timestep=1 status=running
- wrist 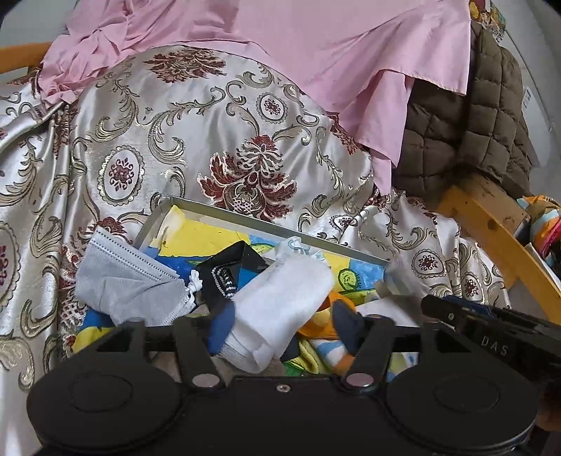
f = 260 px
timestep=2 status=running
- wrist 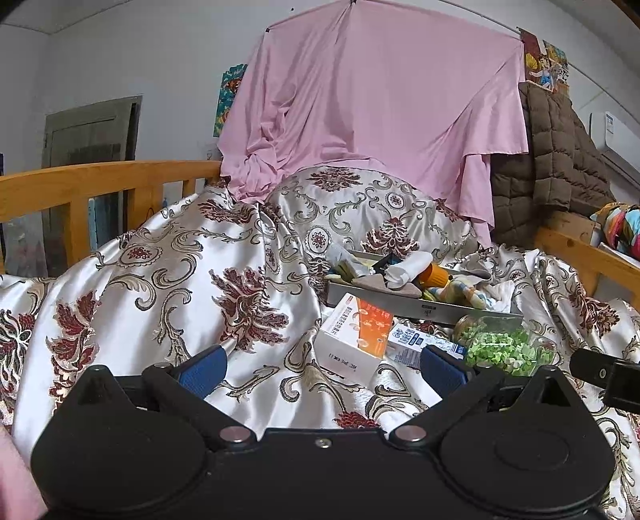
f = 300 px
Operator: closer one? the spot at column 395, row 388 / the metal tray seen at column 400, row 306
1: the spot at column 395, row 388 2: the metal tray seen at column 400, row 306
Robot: 1
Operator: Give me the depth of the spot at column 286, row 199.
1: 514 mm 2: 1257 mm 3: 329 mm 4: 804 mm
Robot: 4
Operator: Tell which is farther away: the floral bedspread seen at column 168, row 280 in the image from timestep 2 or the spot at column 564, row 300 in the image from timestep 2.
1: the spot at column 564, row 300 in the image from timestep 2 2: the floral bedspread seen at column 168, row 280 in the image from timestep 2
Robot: 1
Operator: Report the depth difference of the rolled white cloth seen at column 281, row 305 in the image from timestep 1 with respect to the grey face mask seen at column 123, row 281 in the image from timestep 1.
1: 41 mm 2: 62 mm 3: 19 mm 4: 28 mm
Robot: 1
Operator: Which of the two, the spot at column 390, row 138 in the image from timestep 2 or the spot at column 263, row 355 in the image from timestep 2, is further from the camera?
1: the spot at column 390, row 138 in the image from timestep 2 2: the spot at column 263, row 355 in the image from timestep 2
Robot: 1
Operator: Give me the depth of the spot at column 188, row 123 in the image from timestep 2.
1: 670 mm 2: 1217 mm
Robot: 2
